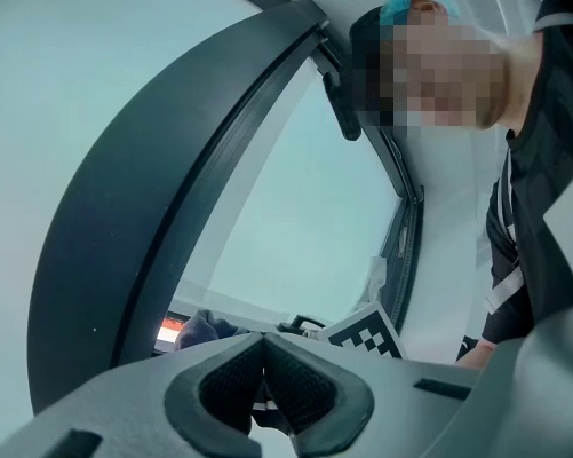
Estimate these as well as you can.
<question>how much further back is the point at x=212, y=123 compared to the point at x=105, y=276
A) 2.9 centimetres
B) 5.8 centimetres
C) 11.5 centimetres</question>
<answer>B</answer>
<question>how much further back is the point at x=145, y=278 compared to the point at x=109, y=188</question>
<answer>2.9 centimetres.</answer>
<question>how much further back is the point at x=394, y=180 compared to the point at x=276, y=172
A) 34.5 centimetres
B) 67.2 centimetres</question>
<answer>A</answer>
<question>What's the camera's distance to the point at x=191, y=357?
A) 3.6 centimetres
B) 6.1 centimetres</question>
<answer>B</answer>
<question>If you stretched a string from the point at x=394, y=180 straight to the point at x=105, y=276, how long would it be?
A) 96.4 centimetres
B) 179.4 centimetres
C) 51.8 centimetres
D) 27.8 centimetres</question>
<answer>A</answer>
